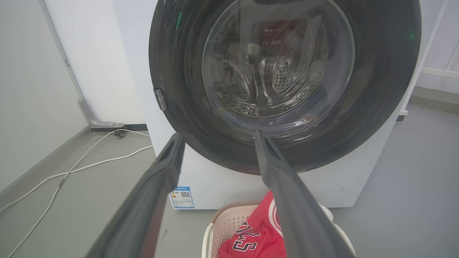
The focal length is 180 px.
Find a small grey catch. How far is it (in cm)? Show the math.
Position in the image: (160, 99)
Endpoints: (156, 87), (164, 111)
Size in the image = sqrt((164 - 156)**2 + (111 - 87)**2) = 25 px
Actual size ~ 5.0 cm
Depth = focal length * actual size / size in the image = 180 * 5.0 / 25 = 36.0 cm
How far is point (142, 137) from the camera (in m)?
1.094
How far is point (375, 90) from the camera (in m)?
0.333
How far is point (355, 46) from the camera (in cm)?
31.3
